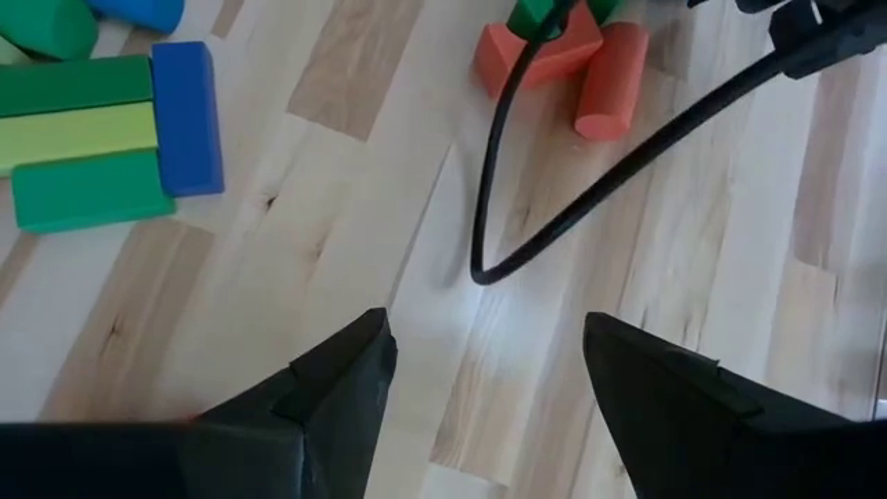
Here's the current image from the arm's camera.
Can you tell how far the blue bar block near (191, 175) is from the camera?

21.3 centimeters

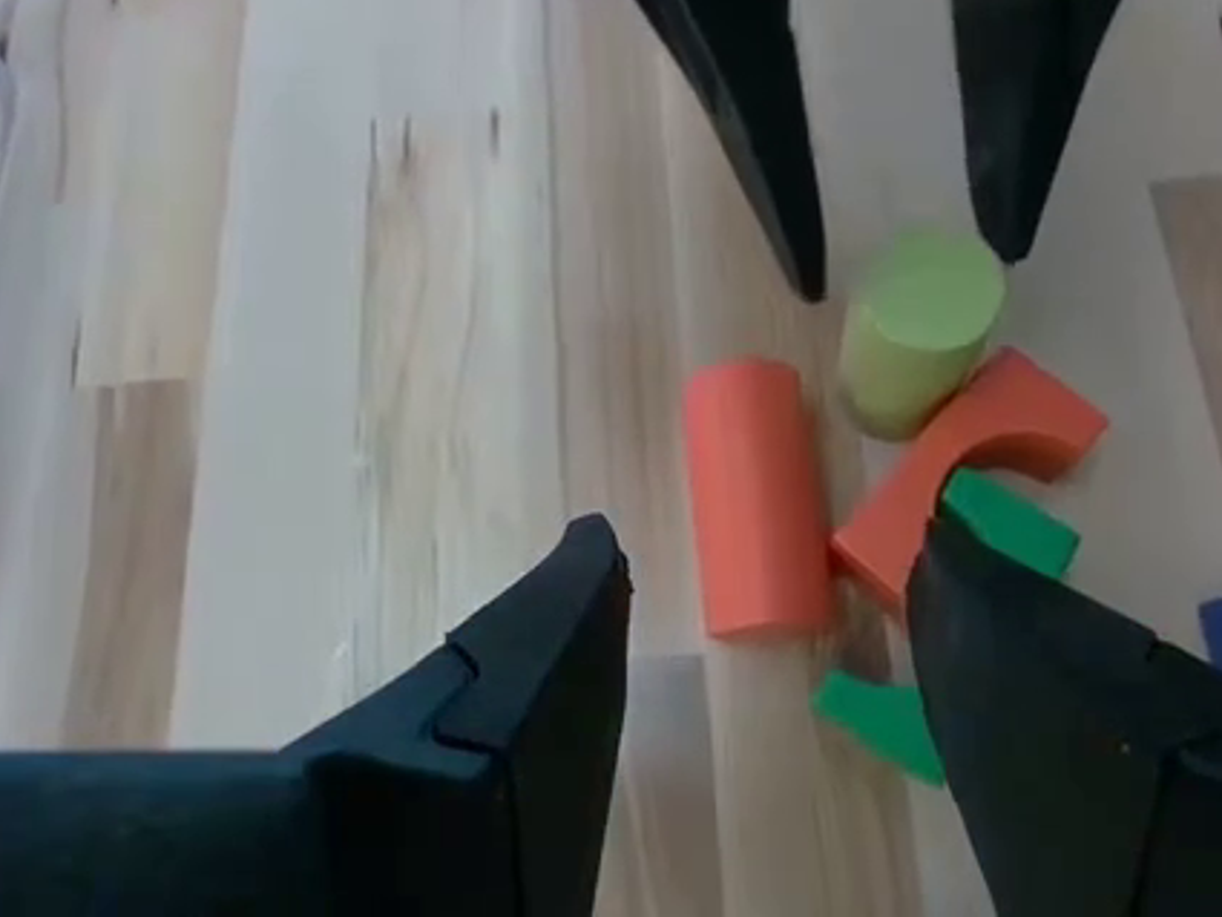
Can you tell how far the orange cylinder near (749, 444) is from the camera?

20.9 centimeters

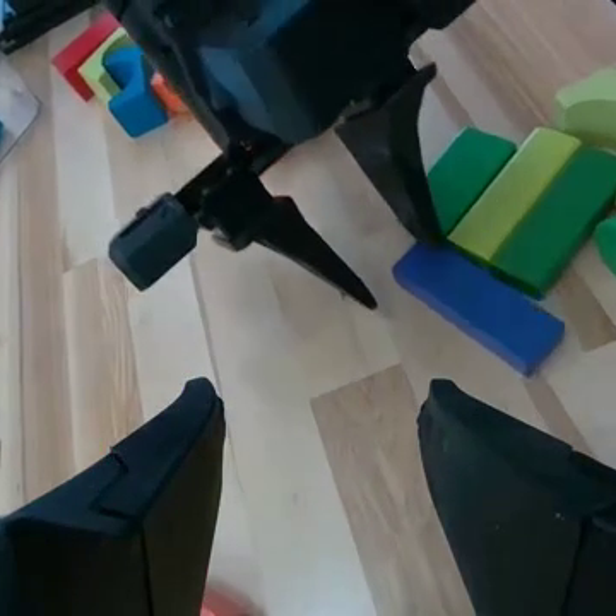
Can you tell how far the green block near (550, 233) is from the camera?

24.3 centimeters

